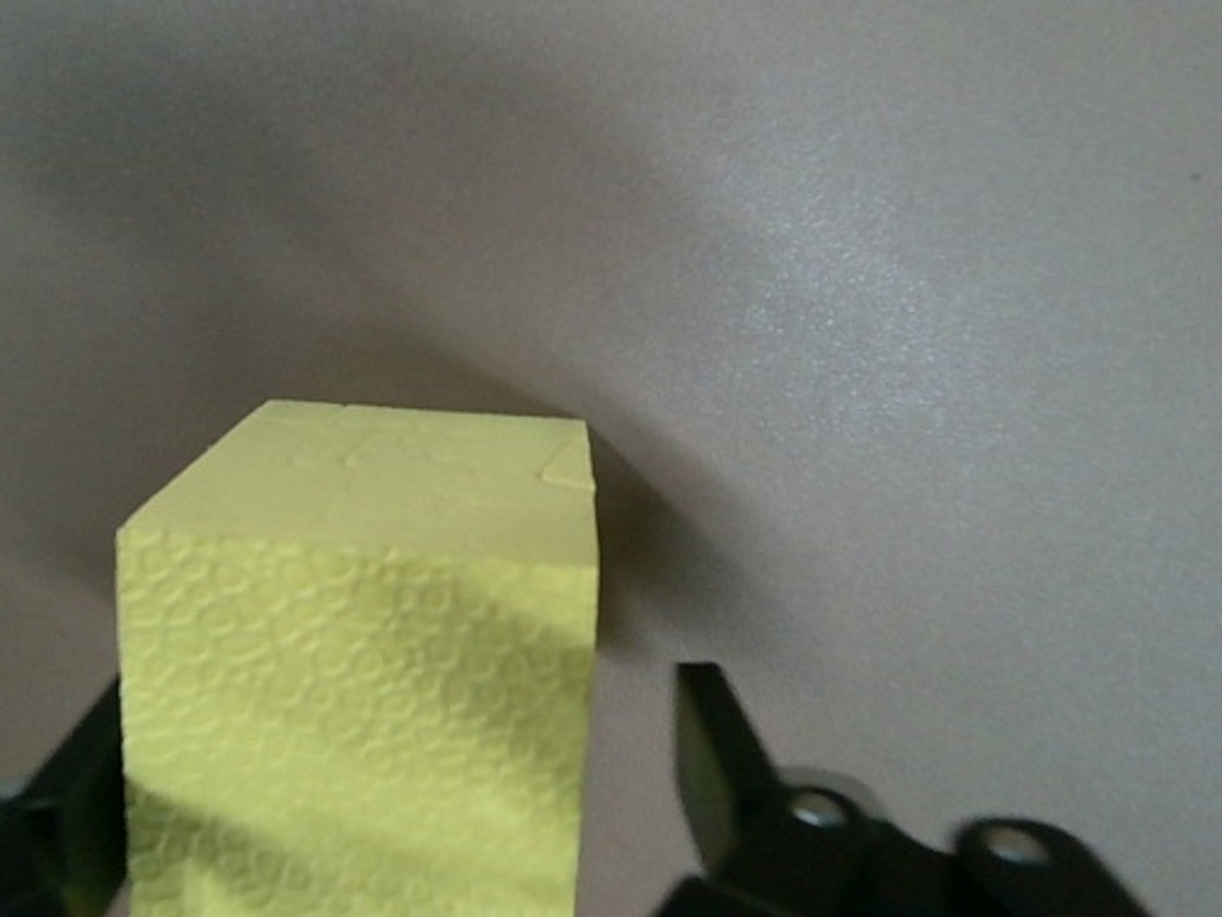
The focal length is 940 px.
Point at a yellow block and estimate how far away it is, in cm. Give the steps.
Position in the image: (359, 591)
Opposite edges: (122, 660), (591, 660)
Apparent span = 591 - 122 = 469 px
Physical span ≈ 5.7 cm
Distance = focal length × physical span / apparent span = 940 × 5.7 / 469 = 11.4 cm
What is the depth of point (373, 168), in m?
0.17
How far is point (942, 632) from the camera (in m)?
0.17
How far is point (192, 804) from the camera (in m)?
0.12
